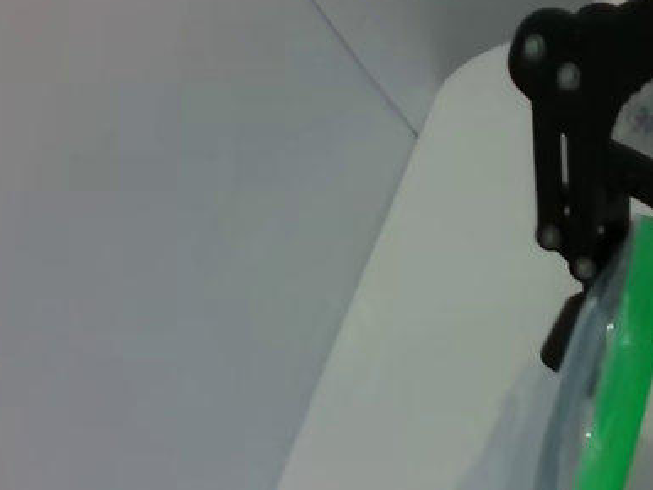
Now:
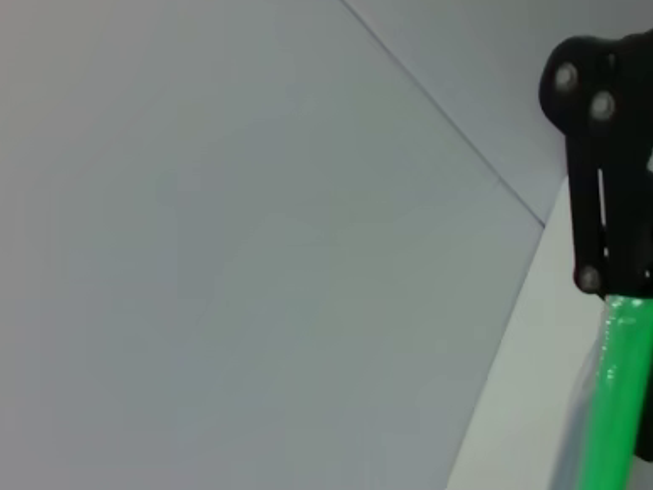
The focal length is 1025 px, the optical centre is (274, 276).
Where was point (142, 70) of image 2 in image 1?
out of view
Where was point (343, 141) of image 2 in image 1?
[222, 34]
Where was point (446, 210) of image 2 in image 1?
[324, 114]
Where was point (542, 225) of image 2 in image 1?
[415, 135]
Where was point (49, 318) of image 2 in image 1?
out of view
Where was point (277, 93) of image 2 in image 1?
out of view
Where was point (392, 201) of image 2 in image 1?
[270, 101]
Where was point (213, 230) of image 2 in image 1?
[83, 120]
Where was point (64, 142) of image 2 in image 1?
out of view
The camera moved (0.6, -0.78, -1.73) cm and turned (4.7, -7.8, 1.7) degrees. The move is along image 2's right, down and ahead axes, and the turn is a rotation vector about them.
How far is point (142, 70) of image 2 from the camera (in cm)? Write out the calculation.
In image 1: out of view, so can't triangulate
Depth ≈ 46.7 cm
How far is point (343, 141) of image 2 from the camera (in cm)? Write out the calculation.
In image 1: (222, 34)
Lens distortion: small
Without the rotation = (222, 34) rotated by (-4.7, 7.8, -1.7) degrees = (356, 121)
Shift in y = 121 - 141 = -20 px
Pixels from centre = 121 - 276 = -155 px
Depth = (focal length * move down - pixels from centre * move ahead) / shift = (1025 * (-0.78) - (-155) * (-1.73)) / (-20) = (-799.5 - 268.15) / (-20) = -1067.65 / (-20) = 53.4 cm
